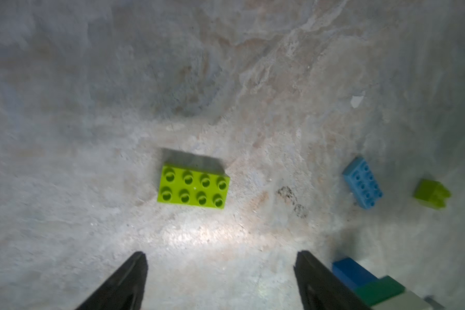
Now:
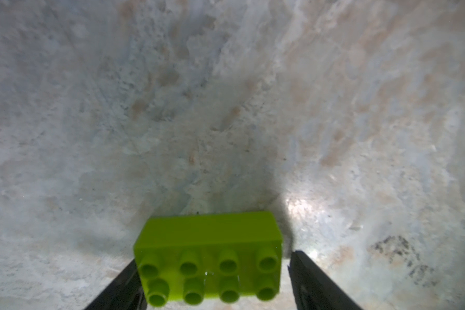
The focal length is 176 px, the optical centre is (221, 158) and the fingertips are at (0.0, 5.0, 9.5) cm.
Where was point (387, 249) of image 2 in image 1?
[283, 194]
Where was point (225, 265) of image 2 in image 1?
[204, 183]
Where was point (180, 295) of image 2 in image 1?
[178, 196]
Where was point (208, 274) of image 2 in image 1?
[194, 188]
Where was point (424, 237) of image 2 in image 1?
[297, 187]
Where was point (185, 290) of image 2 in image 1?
[182, 194]
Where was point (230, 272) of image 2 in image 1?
[206, 187]
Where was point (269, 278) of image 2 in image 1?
[221, 195]
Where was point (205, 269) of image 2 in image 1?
[194, 185]
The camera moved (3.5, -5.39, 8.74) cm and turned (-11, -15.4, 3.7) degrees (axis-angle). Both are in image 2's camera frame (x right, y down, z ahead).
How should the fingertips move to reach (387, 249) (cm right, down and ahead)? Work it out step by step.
Match in image 1: (283, 194)
Lens distortion: small
Corrected for the turn = (283, 194) rotated by (11, 15.4, -3.7) degrees = (343, 156)
Shift in y = 156 - 249 = -93 px
Pixels from centre = 156 - 158 = -2 px
Depth = (focal length · move down - pixels from centre · move ahead) / shift = (176 · (-5.39) - (-2) · 8.74) / (-93) = (-948.64 - (-17.48)) / (-93) = -931.16 / (-93) = 10.0 cm
Right of the camera ≈ 9.5 cm
Down from the camera ≈ 4.9 cm
From the fingertips = (right, down, depth) - fingertips = (9.5, 4.9, 10.0) - (0.0, 5.0, 9.5) = (9.5, -0.1, 0.5) cm
Is that point where the fingertips would close? no
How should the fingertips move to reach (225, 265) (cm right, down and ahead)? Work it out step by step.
Match in image 1: (204, 183)
Lens distortion: small
Corrected for the turn = (204, 183) rotated by (11, 15.4, -3.7) degrees = (252, 148)
Shift in y = 148 - 265 = -117 px
Pixels from centre = 148 - 158 = -10 px
Depth = (focal length · move down - pixels from centre · move ahead) / shift = (176 · (-5.39) - (-10) · 8.74) / (-117) = (-948.64 - (-87.4)) / (-117) = -861.24 / (-117) = 7.4 cm
Right of the camera ≈ 0.2 cm
Down from the camera ≈ 4.2 cm
From the fingertips = (right, down, depth) - fingertips = (0.2, 4.2, 7.4) - (0.0, 5.0, 9.5) = (0.2, -0.8, -2.1) cm
Is that point where the fingertips would close? maybe
